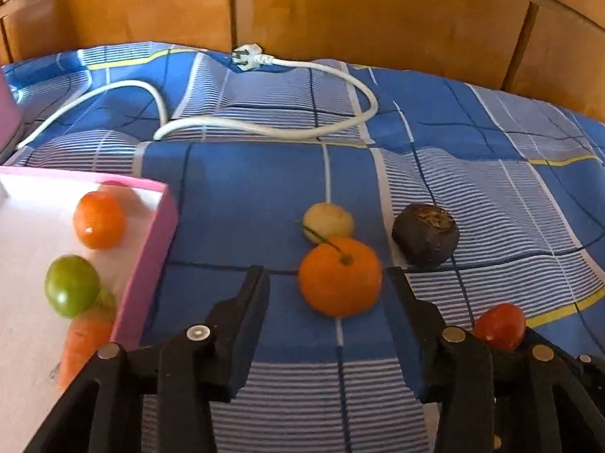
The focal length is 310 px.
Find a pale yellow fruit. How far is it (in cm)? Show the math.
Pixel: (328, 221)
Opposite edges: (304, 227), (351, 216)
Apparent size = sqrt((351 - 304)^2 + (227 - 216)^2) = 48 px
Physical size ≈ 2.7 cm
Depth = focal length * physical size / apparent size = 310 * 2.7 / 48 = 17.4 cm
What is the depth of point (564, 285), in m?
0.168
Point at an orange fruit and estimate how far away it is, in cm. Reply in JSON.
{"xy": [99, 219], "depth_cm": 13.7}
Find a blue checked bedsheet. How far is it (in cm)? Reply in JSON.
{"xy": [504, 183], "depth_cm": 23.7}
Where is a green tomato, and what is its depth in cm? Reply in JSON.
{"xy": [72, 285], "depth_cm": 10.6}
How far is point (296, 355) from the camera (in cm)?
13.2
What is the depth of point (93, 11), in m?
0.260
